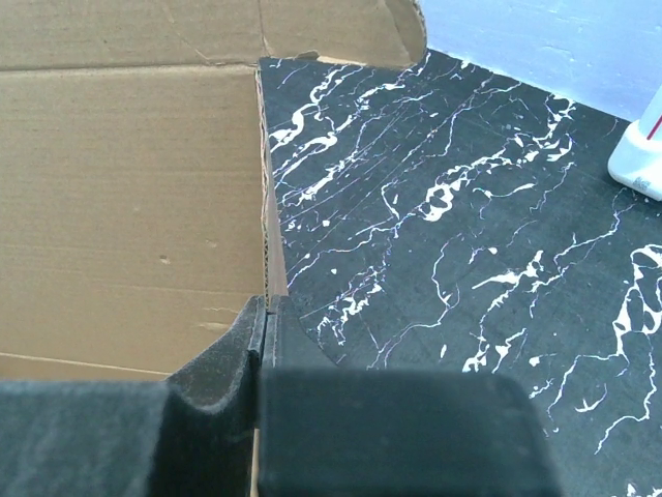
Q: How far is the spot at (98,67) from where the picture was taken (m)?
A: 0.137 metres.
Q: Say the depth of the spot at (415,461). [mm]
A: 30 millimetres.
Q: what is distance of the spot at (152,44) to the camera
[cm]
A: 13.0 centimetres.
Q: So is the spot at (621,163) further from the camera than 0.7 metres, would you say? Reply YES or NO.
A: NO.
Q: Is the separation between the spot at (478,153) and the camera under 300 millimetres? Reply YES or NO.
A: NO.
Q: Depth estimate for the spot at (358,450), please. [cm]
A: 3.0 centimetres.
